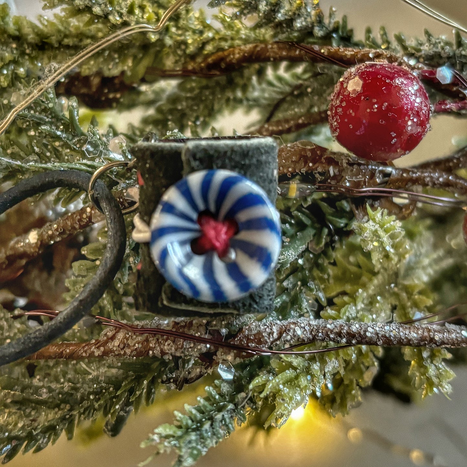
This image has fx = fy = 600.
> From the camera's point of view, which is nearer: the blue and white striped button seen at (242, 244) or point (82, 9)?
It's the blue and white striped button seen at (242, 244).
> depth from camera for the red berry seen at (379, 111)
Somewhere near 64 mm.
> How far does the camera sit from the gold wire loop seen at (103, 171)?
63 mm.
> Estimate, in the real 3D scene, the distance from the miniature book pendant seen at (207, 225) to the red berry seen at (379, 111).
That's roughly 23 mm.
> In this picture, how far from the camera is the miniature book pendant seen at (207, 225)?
That's 56 mm.
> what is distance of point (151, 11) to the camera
It's 77 mm away.
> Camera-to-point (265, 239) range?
About 55 mm.
